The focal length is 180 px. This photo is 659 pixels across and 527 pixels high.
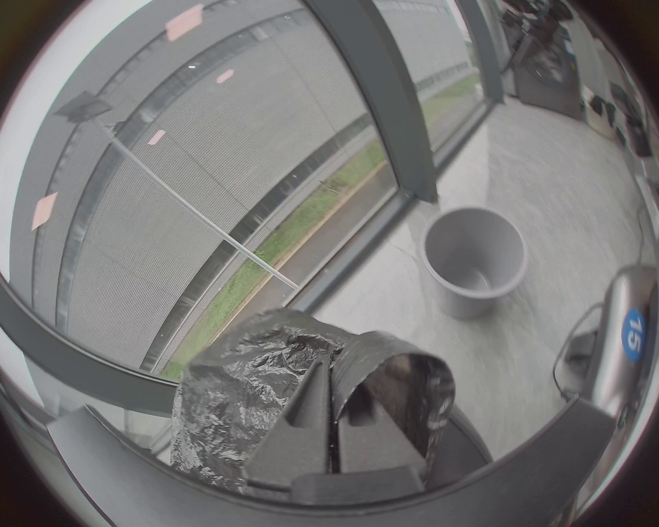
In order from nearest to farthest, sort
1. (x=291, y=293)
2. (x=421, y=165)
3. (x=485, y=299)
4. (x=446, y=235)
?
(x=485, y=299) < (x=446, y=235) < (x=421, y=165) < (x=291, y=293)

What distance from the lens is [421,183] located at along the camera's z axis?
2.024 feet

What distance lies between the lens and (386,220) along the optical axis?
2.280 feet

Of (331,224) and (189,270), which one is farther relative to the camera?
(331,224)

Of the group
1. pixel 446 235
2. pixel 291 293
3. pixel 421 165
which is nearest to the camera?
pixel 446 235

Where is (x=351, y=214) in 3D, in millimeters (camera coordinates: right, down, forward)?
(86, -202, 697)

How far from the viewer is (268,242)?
0.565 metres

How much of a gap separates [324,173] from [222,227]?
0.365m

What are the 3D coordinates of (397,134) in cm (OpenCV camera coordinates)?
(23.1, -45.0, 50.7)

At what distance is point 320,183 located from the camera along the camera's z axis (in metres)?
0.568

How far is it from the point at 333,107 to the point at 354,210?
386mm

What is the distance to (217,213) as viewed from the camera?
16.95 inches

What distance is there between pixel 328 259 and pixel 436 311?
43.8cm

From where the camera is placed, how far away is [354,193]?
0.659 metres

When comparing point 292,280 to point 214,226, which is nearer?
point 214,226

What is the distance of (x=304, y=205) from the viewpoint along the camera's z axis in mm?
577

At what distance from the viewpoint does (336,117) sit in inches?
18.59

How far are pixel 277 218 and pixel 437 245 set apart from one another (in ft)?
1.543

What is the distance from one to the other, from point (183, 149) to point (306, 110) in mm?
355

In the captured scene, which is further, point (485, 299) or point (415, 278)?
point (415, 278)

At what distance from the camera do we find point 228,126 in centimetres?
34.1

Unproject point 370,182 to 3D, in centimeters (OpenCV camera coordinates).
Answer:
(16.5, -33.3, 67.3)

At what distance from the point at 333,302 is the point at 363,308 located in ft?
0.419
